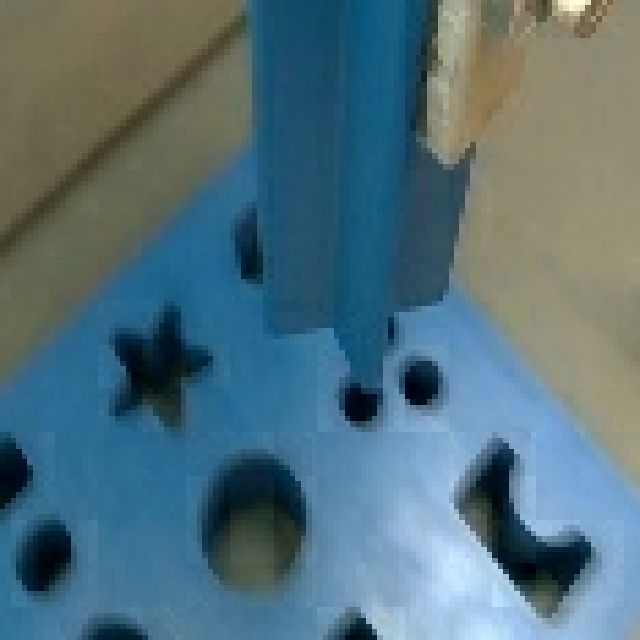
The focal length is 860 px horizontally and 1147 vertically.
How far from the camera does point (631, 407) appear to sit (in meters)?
0.427

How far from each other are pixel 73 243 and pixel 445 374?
206mm

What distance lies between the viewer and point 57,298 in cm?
44.2

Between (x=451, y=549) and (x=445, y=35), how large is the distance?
0.846 ft

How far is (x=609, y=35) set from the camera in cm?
50.9

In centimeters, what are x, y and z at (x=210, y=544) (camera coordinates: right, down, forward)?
(-4.7, 7.1, 37.6)

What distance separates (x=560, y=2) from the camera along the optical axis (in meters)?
0.106

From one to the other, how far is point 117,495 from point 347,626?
100 mm

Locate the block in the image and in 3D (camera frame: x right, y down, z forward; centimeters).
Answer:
(155, 374), at (-7.5, 1.8, 39.6)

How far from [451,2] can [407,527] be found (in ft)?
0.855

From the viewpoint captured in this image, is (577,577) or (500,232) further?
(500,232)

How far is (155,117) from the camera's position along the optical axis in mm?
483

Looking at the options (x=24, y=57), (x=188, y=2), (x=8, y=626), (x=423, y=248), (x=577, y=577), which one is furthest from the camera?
(x=188, y=2)

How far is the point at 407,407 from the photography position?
371 millimetres

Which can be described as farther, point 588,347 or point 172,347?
point 588,347

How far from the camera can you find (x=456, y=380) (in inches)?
14.79

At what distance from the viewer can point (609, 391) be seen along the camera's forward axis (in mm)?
430

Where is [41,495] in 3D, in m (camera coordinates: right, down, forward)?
(-0.114, 0.053, 0.355)
